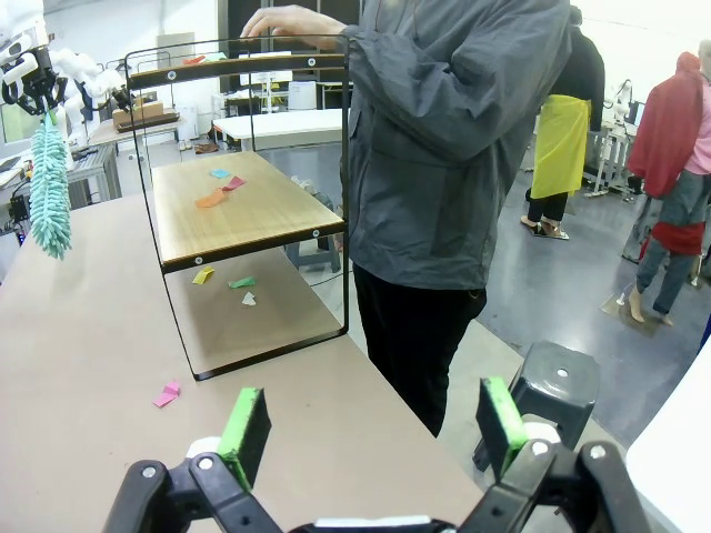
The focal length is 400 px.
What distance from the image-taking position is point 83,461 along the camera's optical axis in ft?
1.07

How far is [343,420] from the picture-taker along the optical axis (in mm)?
408

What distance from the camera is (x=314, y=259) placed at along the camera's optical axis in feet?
7.76

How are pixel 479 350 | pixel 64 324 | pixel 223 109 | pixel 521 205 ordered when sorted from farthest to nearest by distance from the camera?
1. pixel 223 109
2. pixel 521 205
3. pixel 479 350
4. pixel 64 324

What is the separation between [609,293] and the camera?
6.807ft

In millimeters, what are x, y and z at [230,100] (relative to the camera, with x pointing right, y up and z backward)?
(-1755, 2451, -5057)

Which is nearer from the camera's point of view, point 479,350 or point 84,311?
point 84,311

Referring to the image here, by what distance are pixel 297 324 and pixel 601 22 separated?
5842 millimetres

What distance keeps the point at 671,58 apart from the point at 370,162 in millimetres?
5377

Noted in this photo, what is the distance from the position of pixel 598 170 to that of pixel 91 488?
5275mm

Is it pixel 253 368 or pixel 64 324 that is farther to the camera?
pixel 64 324

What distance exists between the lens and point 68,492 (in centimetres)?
28.9

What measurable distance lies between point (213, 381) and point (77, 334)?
263 mm

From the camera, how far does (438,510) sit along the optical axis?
12.38 inches

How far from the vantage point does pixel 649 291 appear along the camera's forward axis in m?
2.08

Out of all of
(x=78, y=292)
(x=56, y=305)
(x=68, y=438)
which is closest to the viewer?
(x=68, y=438)

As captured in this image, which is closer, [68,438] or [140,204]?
[68,438]

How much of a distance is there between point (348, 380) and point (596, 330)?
1.82 m

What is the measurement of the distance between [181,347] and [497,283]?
6.588 feet

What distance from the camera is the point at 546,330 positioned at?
5.940 ft

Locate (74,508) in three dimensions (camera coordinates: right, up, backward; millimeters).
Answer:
(-278, -230, -276)

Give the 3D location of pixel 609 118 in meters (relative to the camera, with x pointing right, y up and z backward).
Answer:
(2.968, 1.848, -3.787)

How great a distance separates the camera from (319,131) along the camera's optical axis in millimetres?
1876
